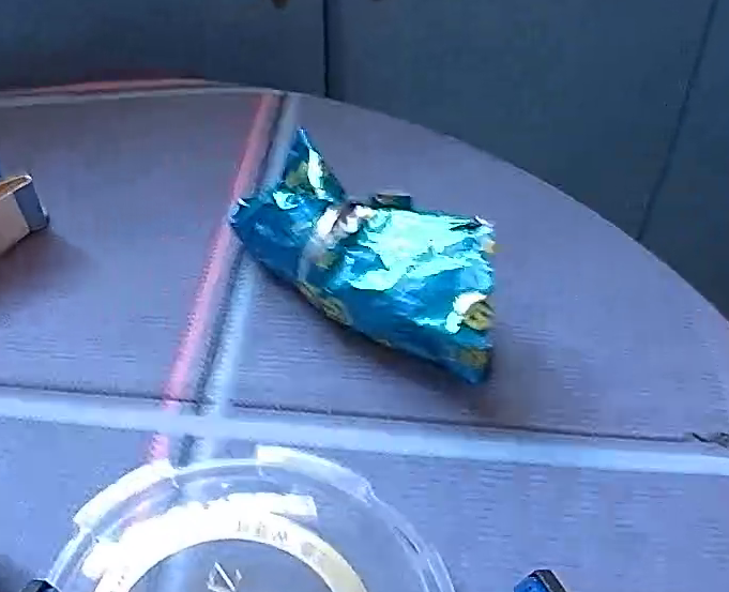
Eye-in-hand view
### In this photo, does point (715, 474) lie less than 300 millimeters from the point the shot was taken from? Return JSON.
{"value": true}

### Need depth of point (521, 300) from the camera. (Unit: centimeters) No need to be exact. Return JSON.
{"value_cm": 19}

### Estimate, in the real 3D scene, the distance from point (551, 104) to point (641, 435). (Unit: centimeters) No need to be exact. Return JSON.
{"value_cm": 41}

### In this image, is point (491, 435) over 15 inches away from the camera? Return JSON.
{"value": false}

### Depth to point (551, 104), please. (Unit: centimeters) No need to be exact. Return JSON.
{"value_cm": 51}

